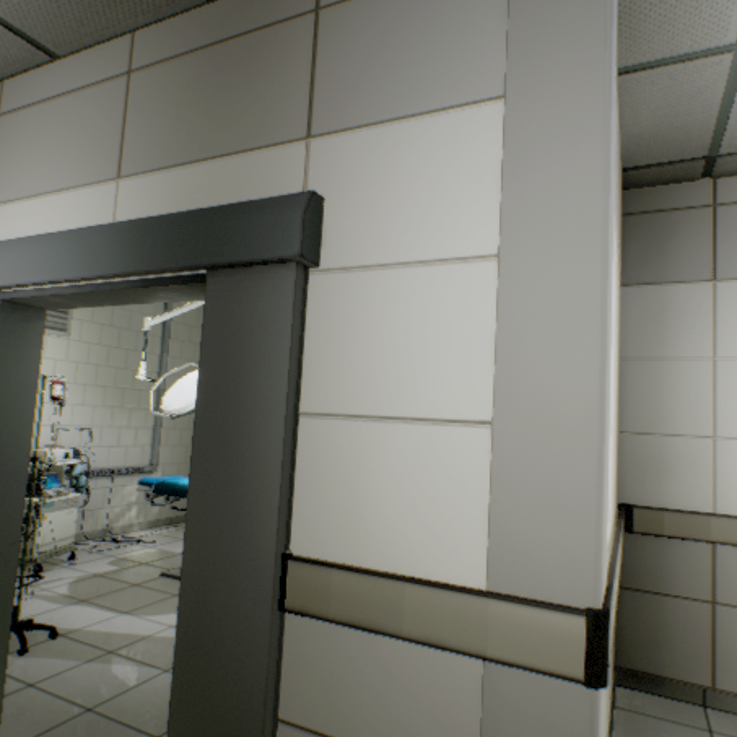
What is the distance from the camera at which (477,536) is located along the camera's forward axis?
1.47 metres

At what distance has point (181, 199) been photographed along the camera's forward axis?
220 cm

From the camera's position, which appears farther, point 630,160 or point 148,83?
point 630,160

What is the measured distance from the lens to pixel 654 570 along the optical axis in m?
3.19

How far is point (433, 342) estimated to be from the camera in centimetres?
161

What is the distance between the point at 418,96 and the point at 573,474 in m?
1.30

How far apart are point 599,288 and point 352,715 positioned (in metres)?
1.46

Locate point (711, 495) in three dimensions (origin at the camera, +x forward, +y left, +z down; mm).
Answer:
(3099, -2132, 789)

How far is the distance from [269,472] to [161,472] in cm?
620

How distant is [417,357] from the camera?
1627 millimetres

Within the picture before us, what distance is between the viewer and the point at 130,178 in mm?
2359

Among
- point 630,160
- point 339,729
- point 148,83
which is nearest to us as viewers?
point 339,729

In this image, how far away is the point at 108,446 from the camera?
661 centimetres

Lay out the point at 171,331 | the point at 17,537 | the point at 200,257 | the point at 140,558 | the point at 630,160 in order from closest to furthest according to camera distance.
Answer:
the point at 200,257, the point at 17,537, the point at 630,160, the point at 140,558, the point at 171,331

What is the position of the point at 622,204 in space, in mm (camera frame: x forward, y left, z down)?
(3544, -1769, -1138)

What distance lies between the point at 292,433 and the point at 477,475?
644 mm

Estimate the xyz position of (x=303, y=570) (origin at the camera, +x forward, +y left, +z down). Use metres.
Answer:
(1.67, 0.21, 0.65)

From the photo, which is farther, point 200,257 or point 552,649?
point 200,257

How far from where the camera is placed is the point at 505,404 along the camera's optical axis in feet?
4.78

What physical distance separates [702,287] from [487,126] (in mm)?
2443

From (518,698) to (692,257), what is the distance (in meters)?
3.06

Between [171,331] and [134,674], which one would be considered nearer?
[134,674]

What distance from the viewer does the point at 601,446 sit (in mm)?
1329
